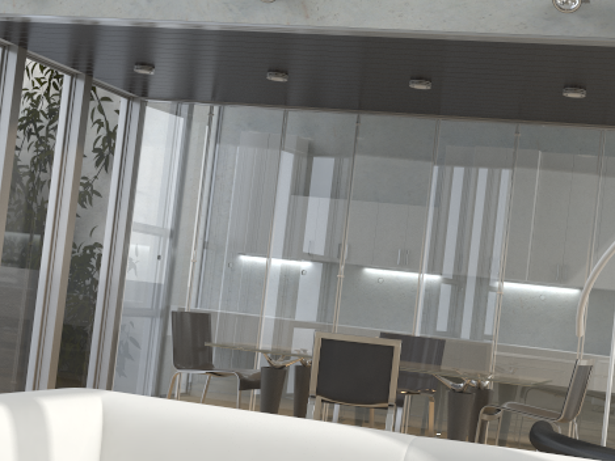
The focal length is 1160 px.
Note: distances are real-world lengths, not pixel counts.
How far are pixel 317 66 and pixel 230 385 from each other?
3133mm

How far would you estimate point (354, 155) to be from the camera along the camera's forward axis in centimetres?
958

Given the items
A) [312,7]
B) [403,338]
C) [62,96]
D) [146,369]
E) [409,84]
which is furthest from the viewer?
[146,369]

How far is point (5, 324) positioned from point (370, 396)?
3.22m

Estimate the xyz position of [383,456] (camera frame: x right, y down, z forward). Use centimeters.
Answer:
(24, 71, 361)

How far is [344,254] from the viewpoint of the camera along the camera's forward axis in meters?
9.53

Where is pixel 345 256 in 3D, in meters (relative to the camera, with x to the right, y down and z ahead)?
(0.31, 0.21, 9.52)

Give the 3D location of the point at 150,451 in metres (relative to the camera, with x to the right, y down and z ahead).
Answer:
(-0.51, 0.73, 3.85)

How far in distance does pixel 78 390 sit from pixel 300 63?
14.2 feet

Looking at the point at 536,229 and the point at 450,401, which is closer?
the point at 450,401

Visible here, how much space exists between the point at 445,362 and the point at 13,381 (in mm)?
3349

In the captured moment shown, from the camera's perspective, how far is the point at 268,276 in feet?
32.2

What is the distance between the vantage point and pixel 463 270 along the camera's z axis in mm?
9192

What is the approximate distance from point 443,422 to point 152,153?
136 inches

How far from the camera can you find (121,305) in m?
10.3

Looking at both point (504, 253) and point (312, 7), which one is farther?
point (504, 253)

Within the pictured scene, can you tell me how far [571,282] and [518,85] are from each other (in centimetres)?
189

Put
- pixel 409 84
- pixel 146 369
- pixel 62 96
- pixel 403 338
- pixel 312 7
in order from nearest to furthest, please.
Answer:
pixel 312 7, pixel 409 84, pixel 403 338, pixel 62 96, pixel 146 369

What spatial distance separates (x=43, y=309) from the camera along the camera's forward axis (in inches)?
370

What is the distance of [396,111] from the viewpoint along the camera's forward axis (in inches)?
371

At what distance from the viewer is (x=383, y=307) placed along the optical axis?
30.9 feet

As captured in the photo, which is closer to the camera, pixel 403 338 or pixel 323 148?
pixel 403 338

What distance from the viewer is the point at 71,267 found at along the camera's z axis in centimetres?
973
